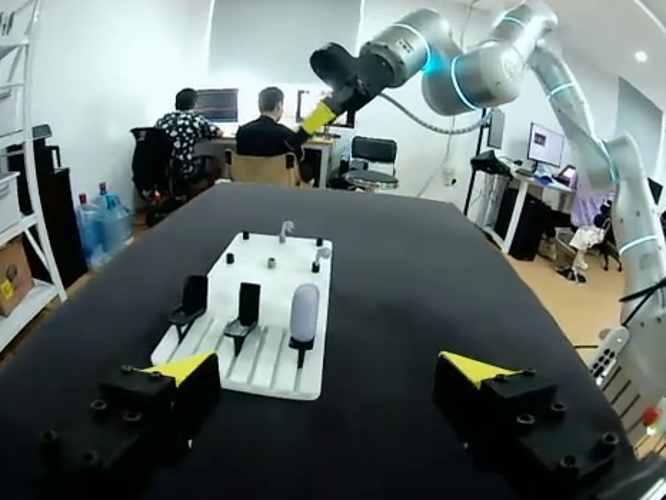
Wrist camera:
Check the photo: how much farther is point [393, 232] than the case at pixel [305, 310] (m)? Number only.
0.328
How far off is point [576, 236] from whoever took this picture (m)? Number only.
1.866
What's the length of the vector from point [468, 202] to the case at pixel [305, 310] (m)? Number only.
2.579
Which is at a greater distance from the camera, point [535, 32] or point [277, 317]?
point [535, 32]
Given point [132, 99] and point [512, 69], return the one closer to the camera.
point [512, 69]
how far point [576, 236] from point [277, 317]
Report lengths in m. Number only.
2.579
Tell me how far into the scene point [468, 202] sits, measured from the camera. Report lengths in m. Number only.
2.466
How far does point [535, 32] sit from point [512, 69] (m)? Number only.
0.224
